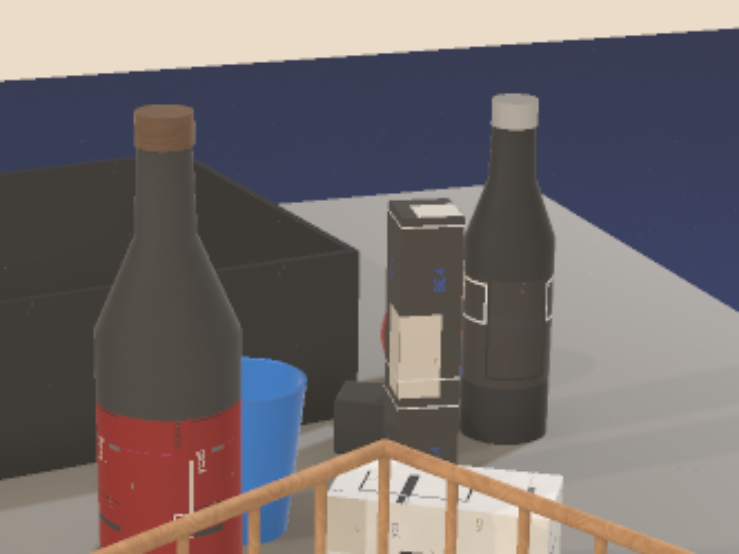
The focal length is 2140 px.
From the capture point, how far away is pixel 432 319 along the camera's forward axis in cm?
131.3

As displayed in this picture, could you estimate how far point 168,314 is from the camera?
1.065 metres

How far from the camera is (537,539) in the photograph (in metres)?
1.159

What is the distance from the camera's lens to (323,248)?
149.0cm

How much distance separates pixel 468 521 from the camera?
1.164 metres

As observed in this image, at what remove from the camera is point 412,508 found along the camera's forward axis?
116.8cm

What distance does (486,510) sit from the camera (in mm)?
1163

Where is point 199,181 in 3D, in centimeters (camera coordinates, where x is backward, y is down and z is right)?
(-166.7, -7.5, -13.3)

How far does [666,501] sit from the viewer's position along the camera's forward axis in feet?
4.467

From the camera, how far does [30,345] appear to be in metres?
1.356
